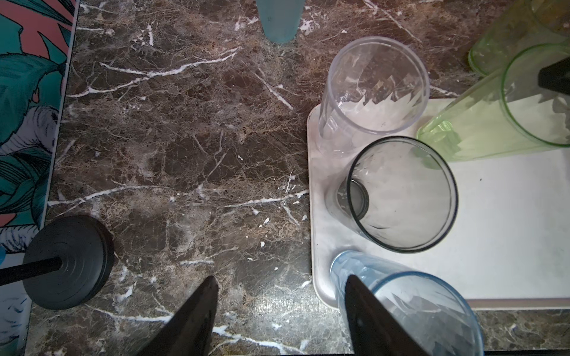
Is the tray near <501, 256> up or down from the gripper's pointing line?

Down.

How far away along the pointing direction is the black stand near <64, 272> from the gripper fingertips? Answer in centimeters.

Approximately 11.5cm.

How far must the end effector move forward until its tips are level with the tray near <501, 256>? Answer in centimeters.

Approximately 13.1cm.

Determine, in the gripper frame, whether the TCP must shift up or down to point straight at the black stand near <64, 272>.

Down.

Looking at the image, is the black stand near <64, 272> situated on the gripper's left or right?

Left.

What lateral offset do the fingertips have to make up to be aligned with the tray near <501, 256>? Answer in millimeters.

Right: 302mm.

